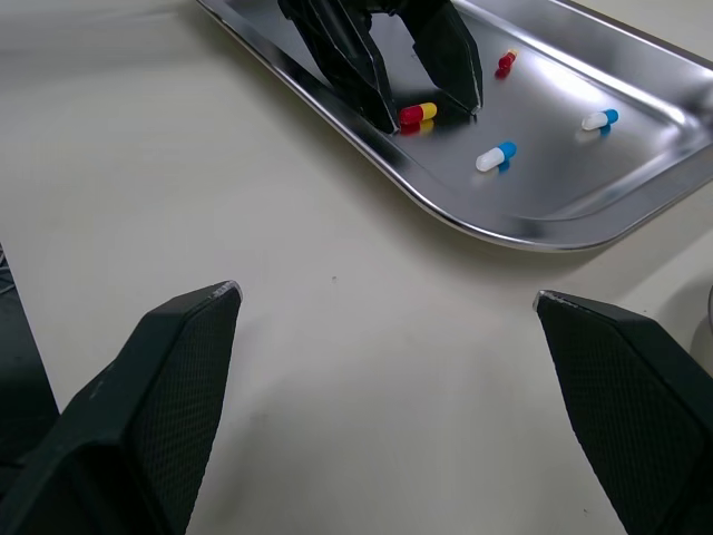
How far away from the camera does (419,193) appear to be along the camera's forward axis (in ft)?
0.46

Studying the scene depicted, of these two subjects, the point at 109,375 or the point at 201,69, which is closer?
the point at 109,375

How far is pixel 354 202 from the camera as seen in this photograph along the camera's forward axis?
0.567 feet

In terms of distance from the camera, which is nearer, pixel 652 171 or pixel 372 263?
pixel 372 263

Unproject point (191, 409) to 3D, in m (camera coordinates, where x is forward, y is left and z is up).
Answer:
(0.072, 0.028, -0.023)

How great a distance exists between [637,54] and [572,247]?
0.621ft

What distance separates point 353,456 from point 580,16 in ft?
0.95

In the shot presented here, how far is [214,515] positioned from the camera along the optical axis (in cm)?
10.0

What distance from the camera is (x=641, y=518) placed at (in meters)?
0.07

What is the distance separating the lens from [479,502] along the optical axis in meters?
0.10

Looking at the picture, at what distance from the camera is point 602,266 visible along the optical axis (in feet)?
0.52

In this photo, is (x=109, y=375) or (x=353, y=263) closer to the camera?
(x=109, y=375)

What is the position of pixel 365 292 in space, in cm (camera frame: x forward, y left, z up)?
(14.5, -0.3, -0.7)

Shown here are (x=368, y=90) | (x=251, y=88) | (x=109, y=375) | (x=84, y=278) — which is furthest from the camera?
(x=251, y=88)

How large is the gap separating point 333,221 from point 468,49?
4.74 inches

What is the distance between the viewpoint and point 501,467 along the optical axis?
0.360ft

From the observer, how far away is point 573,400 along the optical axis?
8.7cm

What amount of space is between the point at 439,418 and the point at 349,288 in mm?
50

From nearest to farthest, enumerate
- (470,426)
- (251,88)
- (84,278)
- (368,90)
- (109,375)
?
1. (109,375)
2. (470,426)
3. (84,278)
4. (368,90)
5. (251,88)

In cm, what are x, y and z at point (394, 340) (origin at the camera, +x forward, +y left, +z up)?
(13.4, -1.1, -2.2)

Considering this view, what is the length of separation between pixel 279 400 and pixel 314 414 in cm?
1.1

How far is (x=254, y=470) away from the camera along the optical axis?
0.352ft

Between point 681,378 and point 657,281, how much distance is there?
11.1cm
